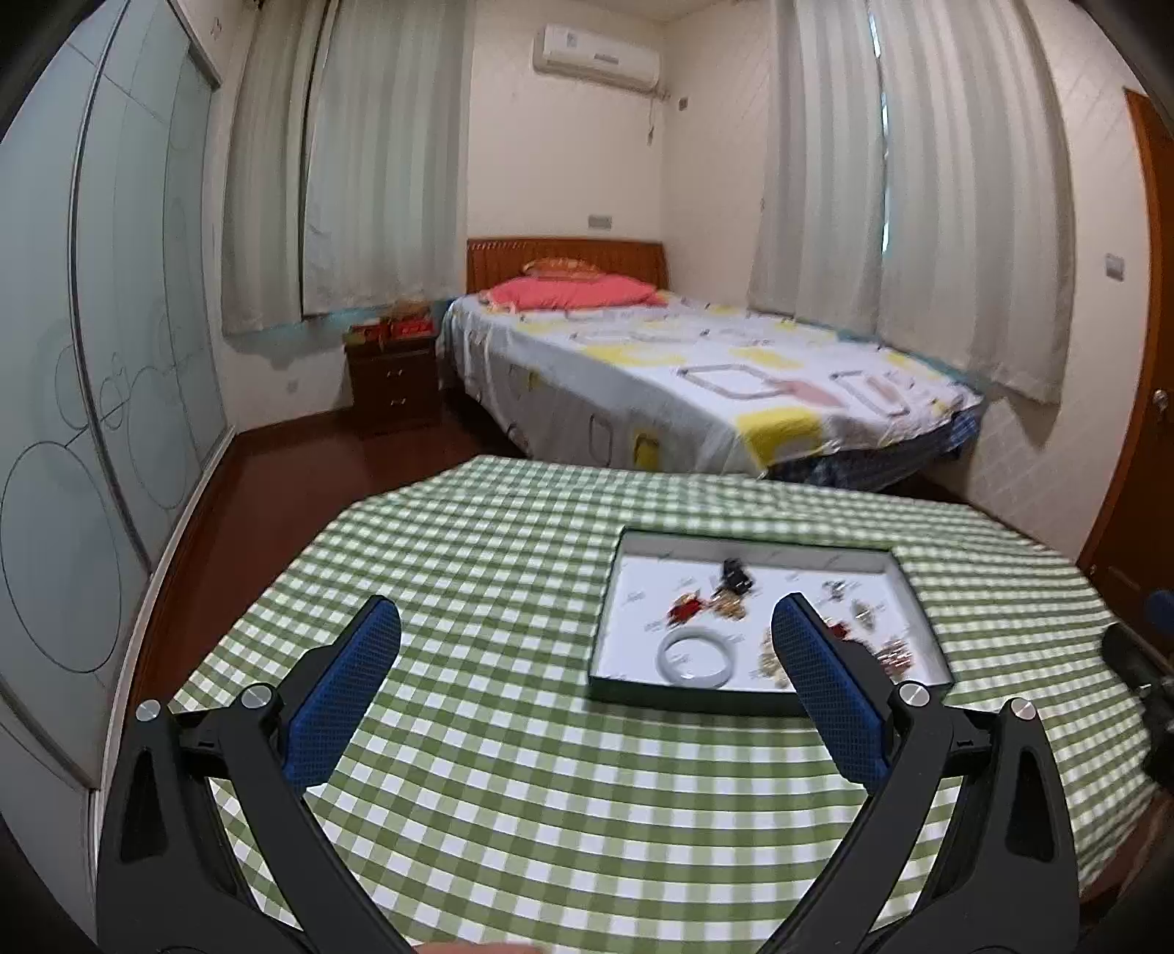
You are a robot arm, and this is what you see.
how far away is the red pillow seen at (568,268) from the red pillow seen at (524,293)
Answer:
Roughly 31.0 cm.
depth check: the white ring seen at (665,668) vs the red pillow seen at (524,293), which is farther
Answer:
The red pillow, it's more distant.
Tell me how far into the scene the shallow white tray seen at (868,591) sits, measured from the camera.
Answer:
Around 42.8 cm.
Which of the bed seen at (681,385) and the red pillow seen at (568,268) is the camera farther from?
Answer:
The red pillow, by depth.
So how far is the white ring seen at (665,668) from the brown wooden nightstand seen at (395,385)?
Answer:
roughly 205.0 cm
